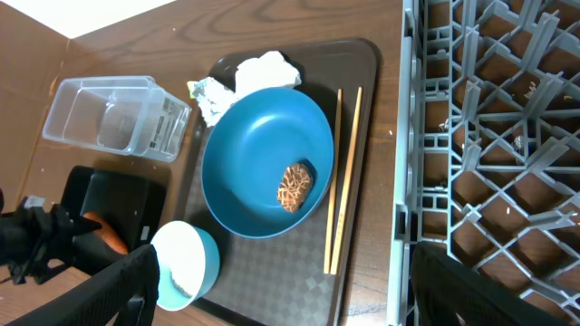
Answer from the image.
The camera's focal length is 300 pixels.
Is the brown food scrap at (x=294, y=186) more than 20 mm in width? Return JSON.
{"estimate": true}
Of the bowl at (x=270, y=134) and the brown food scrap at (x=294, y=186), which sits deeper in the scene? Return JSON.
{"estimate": "bowl"}
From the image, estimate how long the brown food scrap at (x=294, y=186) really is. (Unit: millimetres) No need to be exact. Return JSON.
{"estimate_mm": 62}
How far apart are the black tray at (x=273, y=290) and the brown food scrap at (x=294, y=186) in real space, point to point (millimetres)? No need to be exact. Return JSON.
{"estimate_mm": 140}
